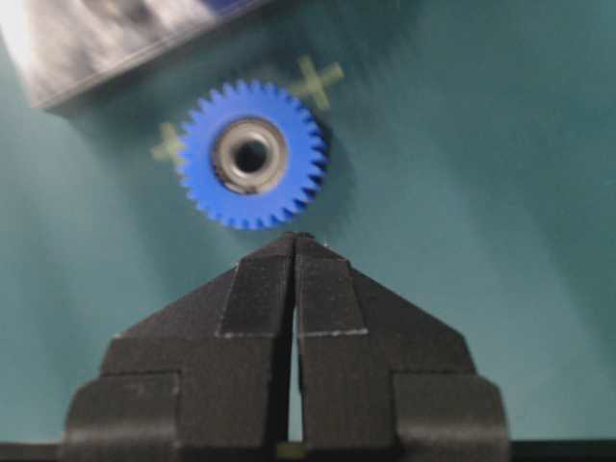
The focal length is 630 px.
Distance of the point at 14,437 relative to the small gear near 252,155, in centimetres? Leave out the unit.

18.4

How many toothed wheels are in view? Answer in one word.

One

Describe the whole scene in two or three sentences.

A blue toothed gear with a metal center and a dark hole lies on a dark green surface, with pale yellowish marks on either side of it. Part of a shiny silver object is at the upper left. The black fingers of a gripper reach in from the bottom.

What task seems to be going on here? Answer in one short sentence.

The gripper seems to be approaching a blue gear, perhaps to pick it up.

